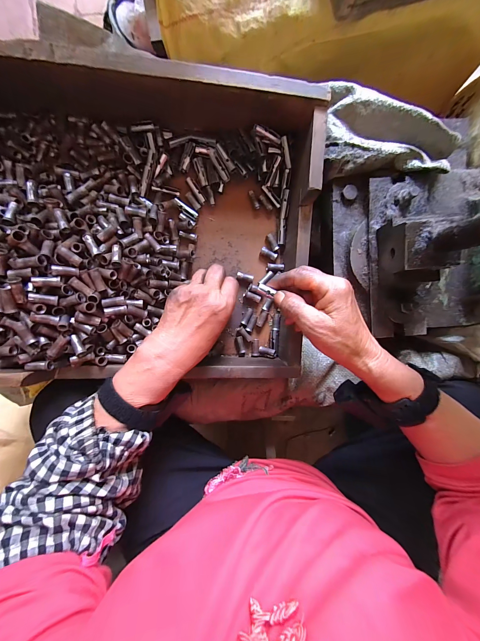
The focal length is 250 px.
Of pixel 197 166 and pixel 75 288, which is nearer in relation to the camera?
pixel 75 288

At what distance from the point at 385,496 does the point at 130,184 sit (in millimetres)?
562

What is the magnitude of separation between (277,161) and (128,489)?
441mm

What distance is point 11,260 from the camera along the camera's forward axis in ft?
0.846

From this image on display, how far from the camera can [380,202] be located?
31.9cm

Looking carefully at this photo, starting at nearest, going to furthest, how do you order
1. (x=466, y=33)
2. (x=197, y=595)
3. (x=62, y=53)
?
(x=197, y=595), (x=62, y=53), (x=466, y=33)

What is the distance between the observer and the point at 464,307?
1.131 feet

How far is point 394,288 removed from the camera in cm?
31.1

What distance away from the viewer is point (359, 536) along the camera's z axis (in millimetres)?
260

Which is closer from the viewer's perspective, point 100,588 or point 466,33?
point 100,588

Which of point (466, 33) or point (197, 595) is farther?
point (466, 33)

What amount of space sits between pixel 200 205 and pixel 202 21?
0.858 ft

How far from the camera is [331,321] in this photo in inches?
9.43

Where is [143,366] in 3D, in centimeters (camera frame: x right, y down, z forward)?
(-10.4, 5.0, 27.2)

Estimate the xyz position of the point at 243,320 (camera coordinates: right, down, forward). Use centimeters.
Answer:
(0.6, 0.0, 36.7)

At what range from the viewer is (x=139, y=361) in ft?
0.903

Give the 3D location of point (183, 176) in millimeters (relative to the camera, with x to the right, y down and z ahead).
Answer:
(-76, -194, 339)

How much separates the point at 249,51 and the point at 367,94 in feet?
0.691

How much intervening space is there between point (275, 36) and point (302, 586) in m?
0.659

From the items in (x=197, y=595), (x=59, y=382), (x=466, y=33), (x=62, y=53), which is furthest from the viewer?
(x=466, y=33)

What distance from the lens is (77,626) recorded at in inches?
7.48

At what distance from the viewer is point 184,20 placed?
13.72 inches

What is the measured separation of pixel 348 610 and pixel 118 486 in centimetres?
23.1
